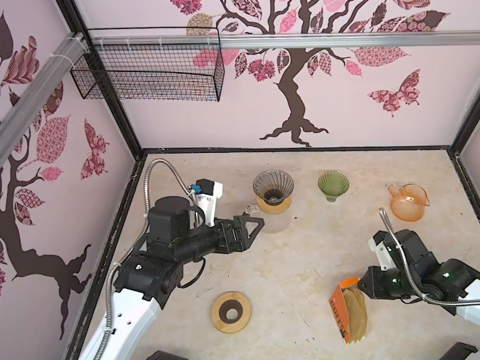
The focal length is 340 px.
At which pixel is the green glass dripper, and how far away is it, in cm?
(333, 183), 107.5 cm
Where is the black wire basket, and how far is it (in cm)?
(188, 64), 96.2 cm
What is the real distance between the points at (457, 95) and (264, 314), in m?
0.948
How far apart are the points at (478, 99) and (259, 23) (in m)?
0.750
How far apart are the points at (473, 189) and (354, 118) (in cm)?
49.0
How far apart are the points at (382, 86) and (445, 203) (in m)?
0.430
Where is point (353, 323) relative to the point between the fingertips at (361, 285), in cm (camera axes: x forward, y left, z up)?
-0.3, 1.9, -8.9
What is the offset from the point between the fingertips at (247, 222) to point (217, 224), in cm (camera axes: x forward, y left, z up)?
-9.9, 4.5, 0.9
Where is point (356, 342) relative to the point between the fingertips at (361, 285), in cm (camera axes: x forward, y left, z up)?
1.1, 0.9, -14.2
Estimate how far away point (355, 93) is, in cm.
111.5
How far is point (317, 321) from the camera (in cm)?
85.3
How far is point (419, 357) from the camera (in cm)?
80.0
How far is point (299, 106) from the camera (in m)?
1.154
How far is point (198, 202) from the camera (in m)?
0.646
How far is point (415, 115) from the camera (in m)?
1.187
